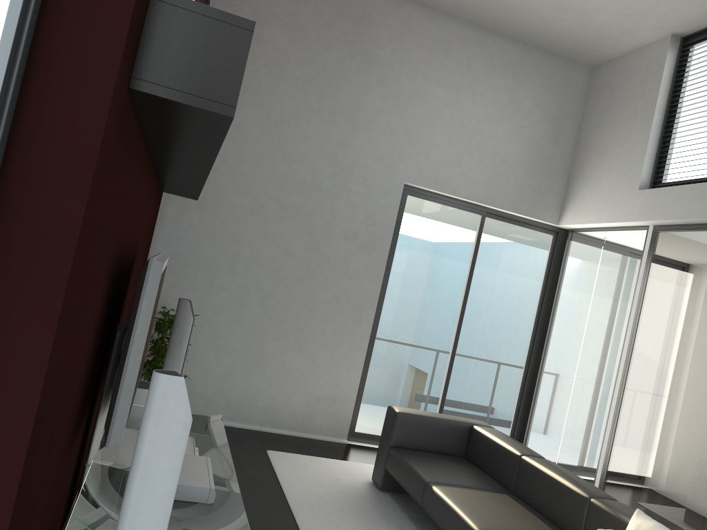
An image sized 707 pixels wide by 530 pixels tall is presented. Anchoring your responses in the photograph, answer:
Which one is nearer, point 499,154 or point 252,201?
point 252,201

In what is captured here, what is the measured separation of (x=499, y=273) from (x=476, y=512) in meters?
3.42

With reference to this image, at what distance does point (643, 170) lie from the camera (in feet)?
18.6

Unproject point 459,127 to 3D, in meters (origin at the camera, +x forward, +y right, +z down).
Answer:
(6.38, 1.10, -1.44)

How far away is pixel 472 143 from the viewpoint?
21.1ft

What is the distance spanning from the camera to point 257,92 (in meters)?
5.80

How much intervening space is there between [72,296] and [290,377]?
446 centimetres

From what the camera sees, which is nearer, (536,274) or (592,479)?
(592,479)

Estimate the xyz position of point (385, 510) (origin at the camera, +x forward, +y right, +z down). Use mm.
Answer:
(4491, 235, 1800)

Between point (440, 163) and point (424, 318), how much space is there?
162cm

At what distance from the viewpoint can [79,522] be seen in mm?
2396

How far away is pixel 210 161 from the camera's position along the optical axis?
283cm

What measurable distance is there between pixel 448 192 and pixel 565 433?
2696 mm

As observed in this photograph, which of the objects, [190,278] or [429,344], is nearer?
[190,278]

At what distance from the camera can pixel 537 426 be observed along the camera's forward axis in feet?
21.5

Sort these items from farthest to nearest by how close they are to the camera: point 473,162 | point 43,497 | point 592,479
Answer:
point 473,162 > point 592,479 > point 43,497

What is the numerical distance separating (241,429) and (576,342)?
3.45 metres

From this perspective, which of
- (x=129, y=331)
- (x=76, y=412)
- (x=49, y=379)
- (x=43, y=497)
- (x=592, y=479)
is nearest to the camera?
(x=49, y=379)

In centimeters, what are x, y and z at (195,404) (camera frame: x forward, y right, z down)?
(573, -148, 131)

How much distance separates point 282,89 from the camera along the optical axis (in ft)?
19.2

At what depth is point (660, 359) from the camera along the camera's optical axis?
5169 mm

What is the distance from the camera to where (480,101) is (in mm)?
6434

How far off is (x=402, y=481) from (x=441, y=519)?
0.68m
